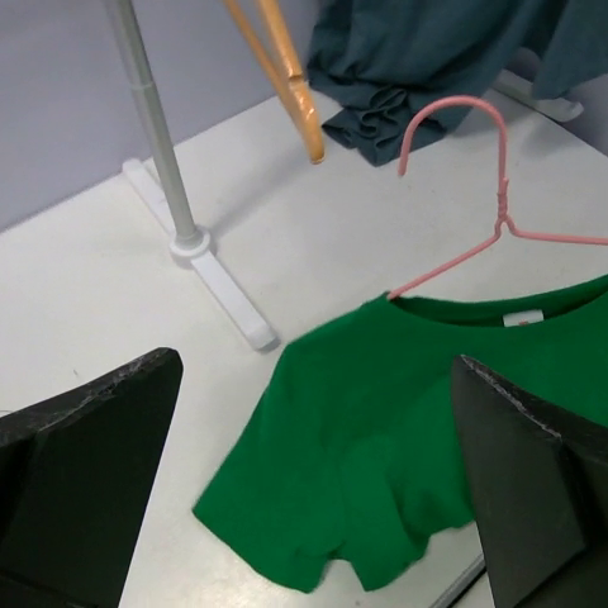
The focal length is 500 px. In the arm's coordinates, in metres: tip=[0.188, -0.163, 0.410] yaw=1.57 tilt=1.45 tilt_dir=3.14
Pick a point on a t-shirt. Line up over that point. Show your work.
T-shirt: at (433, 404)
Spot straight below the gripper: (318, 537)
Error right in the image ~ 0.098 m
Error up in the image ~ 0.093 m
Image right, in the arm's axes = (cos(yaw), sin(yaw)) = (cos(1.57), sin(1.57)) = (0.001, 1.000)
Image up, in the arm's axes = (-sin(yaw), cos(yaw)) = (-1.000, 0.001)
Move = error right * image right + error up * image up = 0.098 * (0.001, 1.000) + 0.093 * (-1.000, 0.001) = (-0.093, 0.098) m
Target = tip + move = (0.188, -0.163) + (-0.093, 0.098) = (0.095, -0.065) m
Distance to move = sqrt((-0.093)**2 + 0.098**2) = 0.135 m
Lined up before moving (within 0.02 m)? 0.135 >= 0.02, so no
